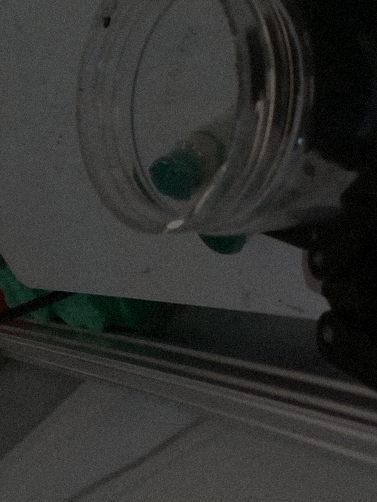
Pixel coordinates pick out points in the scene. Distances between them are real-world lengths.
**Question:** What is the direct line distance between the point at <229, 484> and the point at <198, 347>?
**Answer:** Measured point to point, the point at <229, 484> and the point at <198, 347> are 17.9cm apart.

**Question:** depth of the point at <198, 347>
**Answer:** Along the camera's viewing axis, the point at <198, 347> is 80.8cm out.

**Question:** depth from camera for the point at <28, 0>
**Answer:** The distance between the lens and the point at <28, 0> is 53.2cm.

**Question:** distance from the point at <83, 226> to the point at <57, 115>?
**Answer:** The point at <57, 115> lies at a distance from the point at <83, 226> of about 13.5cm.

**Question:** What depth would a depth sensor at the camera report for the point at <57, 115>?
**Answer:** The estimated depth of the point at <57, 115> from the camera is 59.9cm.

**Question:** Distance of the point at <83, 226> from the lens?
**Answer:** Seen from the camera, the point at <83, 226> lies at a depth of 68.3cm.

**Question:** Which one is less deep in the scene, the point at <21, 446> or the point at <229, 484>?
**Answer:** Between the point at <21, 446> and the point at <229, 484>, the lens is nearest to the point at <229, 484>.

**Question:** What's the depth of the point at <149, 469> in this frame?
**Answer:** From where the picture was taken, the point at <149, 469> is about 76.3cm away.

